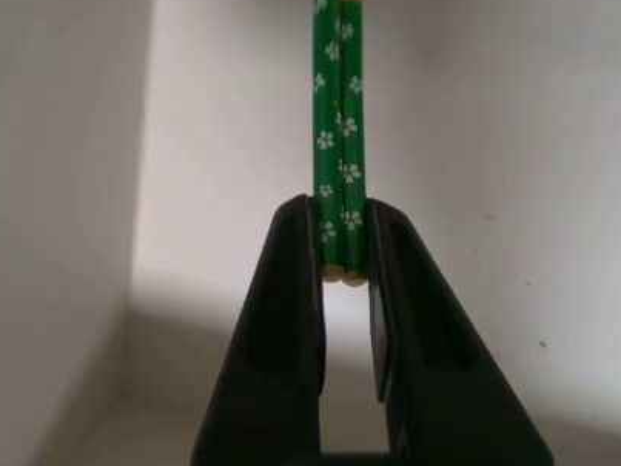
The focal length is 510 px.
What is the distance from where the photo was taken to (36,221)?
0.561ft

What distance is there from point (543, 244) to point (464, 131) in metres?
0.063

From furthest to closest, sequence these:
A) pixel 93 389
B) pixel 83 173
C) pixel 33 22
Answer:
pixel 93 389 > pixel 83 173 > pixel 33 22

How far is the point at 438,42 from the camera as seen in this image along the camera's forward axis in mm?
208

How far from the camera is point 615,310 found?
232 mm

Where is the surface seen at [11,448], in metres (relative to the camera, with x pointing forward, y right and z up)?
(0.190, -0.115, -0.082)

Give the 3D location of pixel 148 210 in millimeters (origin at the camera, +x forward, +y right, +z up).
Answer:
(248, -80, 11)

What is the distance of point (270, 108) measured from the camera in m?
0.224

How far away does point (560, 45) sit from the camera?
203 millimetres

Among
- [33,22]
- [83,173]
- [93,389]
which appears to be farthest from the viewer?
[93,389]

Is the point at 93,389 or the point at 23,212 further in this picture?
the point at 93,389

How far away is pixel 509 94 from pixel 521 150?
24 mm

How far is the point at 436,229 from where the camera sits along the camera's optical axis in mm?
232

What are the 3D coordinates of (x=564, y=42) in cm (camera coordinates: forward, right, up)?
(20.3, 10.3, 7.7)

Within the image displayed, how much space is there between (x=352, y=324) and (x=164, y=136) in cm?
12.9

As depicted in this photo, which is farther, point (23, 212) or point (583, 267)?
point (583, 267)

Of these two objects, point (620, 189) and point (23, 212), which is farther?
point (620, 189)

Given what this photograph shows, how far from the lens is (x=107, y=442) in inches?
10.04

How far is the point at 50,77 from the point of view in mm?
159

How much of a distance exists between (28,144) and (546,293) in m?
0.221

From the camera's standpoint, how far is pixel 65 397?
223 mm

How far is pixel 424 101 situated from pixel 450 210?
5.0cm

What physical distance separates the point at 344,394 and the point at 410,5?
7.40 inches
